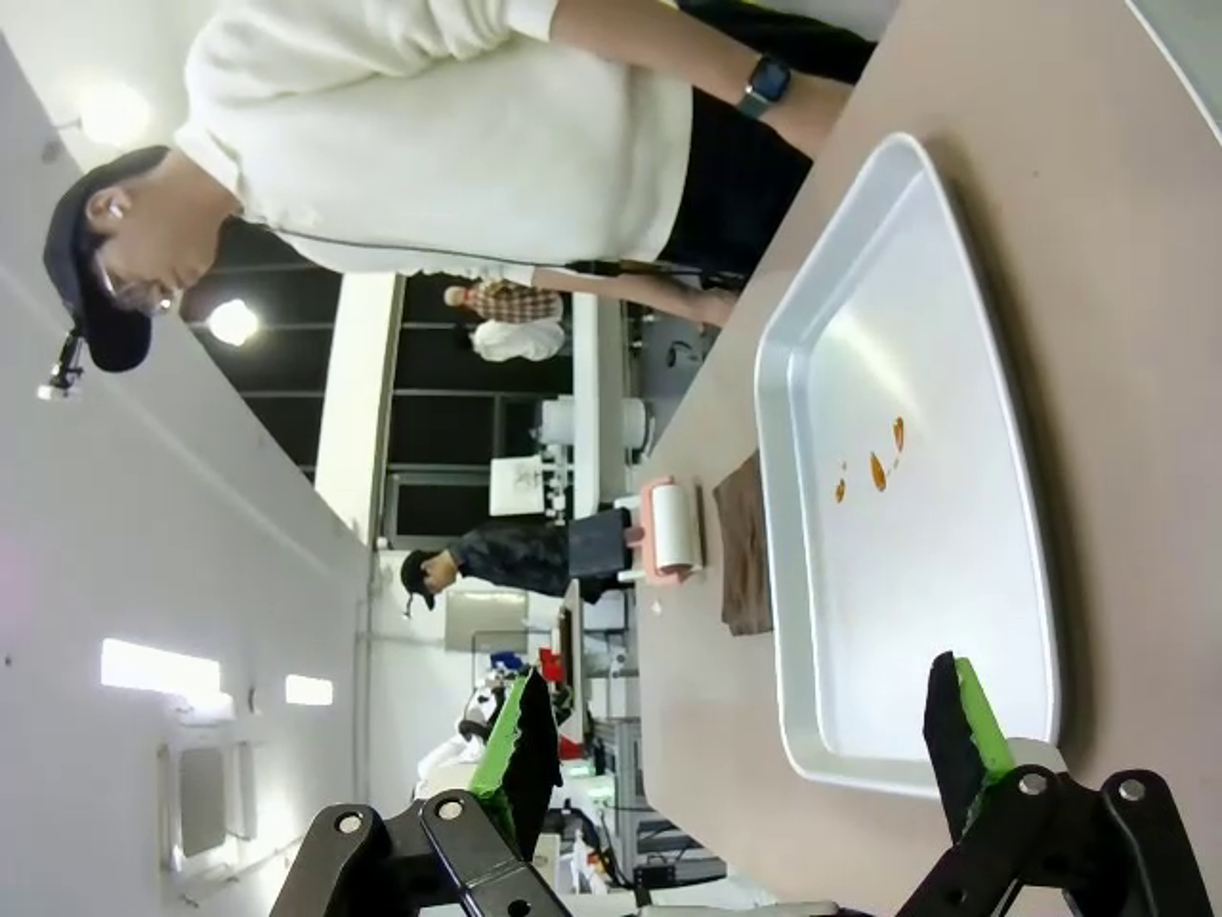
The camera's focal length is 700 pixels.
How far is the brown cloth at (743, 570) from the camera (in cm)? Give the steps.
Physical span ≈ 16.2 cm
Edges: (737, 470), (748, 634)
Span in pixels = sqrt((748 - 737)^2 + (634 - 470)^2) = 164 px
Depth = focal length * physical span / span in pixels = 700 * 16.2 / 164 = 69.1 cm
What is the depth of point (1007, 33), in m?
0.25
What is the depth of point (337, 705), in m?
4.60
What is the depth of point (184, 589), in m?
2.61
